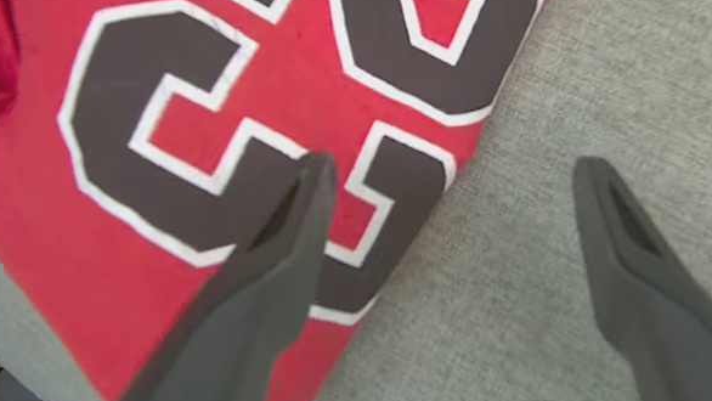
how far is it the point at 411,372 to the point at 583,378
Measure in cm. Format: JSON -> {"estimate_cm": 4.1}
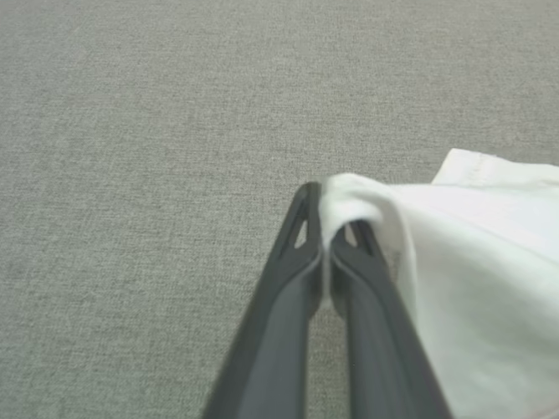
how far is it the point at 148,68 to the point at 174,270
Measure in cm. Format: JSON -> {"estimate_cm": 14.9}
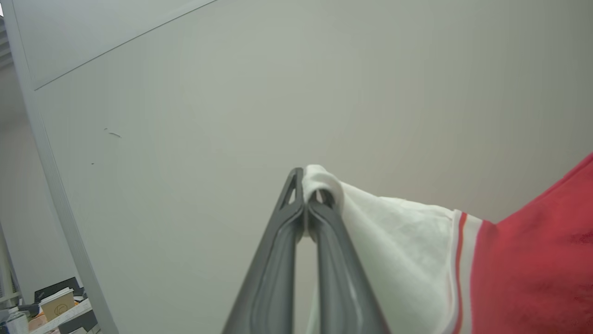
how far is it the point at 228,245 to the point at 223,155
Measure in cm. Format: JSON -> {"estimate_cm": 14.4}
